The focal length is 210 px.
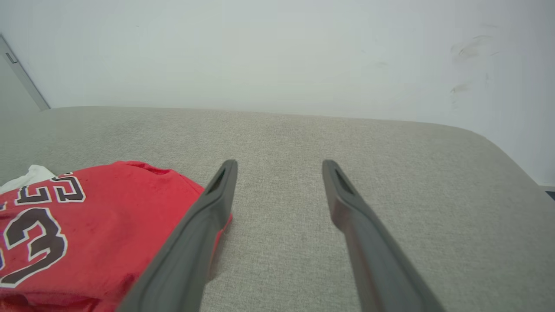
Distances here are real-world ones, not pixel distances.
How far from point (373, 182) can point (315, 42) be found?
400 mm

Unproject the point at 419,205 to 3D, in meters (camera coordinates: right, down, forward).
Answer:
(0.173, 0.062, 0.250)

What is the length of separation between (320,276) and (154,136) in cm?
34.8

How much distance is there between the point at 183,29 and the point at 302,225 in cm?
58.8

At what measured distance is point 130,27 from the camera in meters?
0.569

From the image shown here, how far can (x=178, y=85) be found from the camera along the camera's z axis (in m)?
0.647

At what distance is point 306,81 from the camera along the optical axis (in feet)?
1.909

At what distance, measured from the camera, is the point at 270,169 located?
29.8 cm

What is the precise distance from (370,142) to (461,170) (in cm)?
13.5

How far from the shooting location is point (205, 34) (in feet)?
1.804

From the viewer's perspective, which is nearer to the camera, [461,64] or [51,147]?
[51,147]

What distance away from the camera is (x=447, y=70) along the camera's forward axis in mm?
508

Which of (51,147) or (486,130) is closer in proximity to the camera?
(51,147)

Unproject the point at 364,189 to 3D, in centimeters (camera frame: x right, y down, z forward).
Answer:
(11.2, 4.6, 26.9)

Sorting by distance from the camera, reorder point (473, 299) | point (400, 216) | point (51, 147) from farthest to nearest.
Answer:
1. point (51, 147)
2. point (400, 216)
3. point (473, 299)

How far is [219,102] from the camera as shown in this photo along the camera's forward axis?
66.0 cm

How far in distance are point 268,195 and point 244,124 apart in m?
0.195

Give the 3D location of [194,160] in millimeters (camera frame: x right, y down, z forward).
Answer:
(-124, 11, 317)

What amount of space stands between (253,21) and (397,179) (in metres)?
0.484

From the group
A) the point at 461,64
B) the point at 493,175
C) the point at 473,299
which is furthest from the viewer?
the point at 461,64

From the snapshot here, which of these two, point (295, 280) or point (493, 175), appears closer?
point (295, 280)

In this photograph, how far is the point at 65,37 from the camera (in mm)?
612

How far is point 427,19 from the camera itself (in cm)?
45.9
